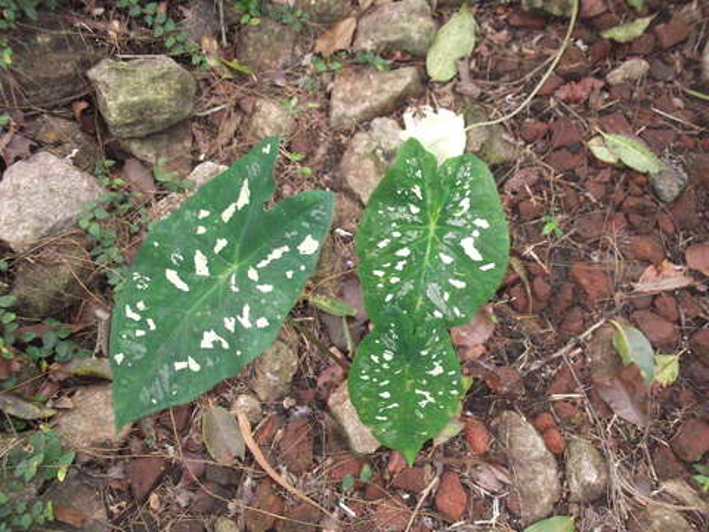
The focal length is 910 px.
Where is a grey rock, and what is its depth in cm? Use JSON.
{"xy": [529, 466], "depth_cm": 83.5}
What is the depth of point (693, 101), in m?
0.951
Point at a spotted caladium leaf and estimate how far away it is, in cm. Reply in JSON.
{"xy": [211, 287], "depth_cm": 71.6}
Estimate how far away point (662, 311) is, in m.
0.883
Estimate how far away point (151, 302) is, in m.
0.698
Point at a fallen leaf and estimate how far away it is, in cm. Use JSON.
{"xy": [451, 46], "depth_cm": 95.3}
